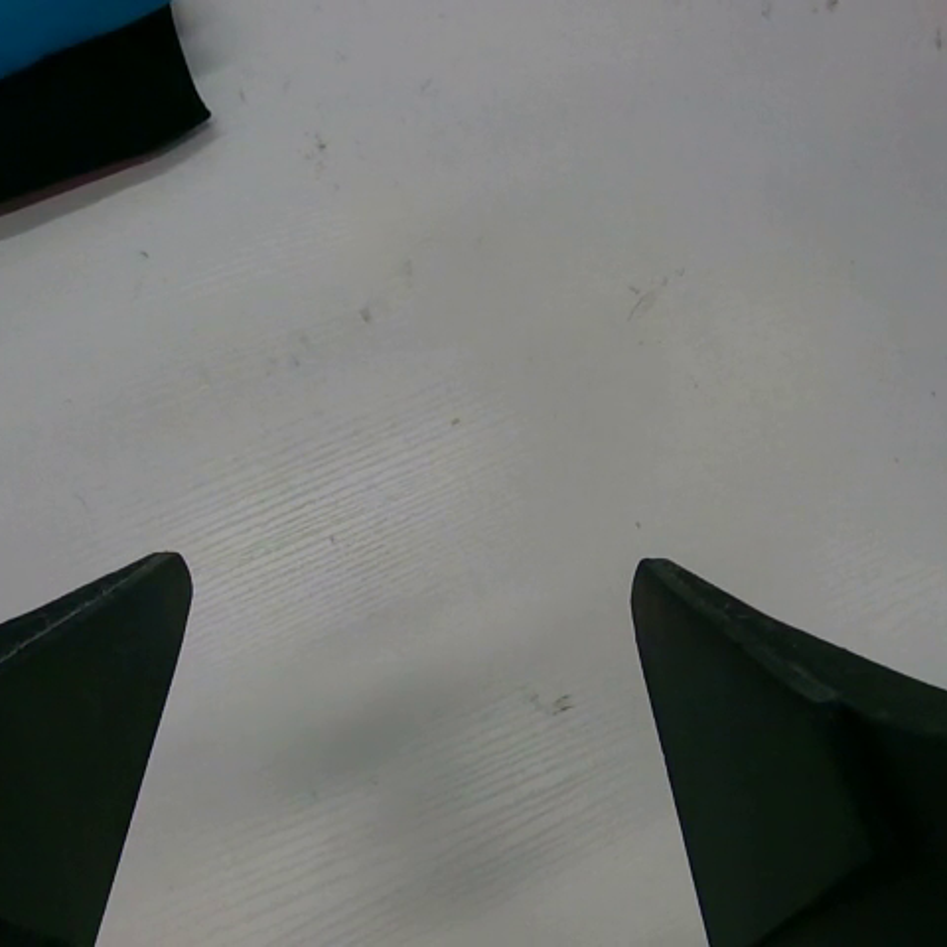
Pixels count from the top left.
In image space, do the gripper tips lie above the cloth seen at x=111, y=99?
no

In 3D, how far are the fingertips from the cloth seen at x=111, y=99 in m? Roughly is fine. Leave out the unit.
0.27

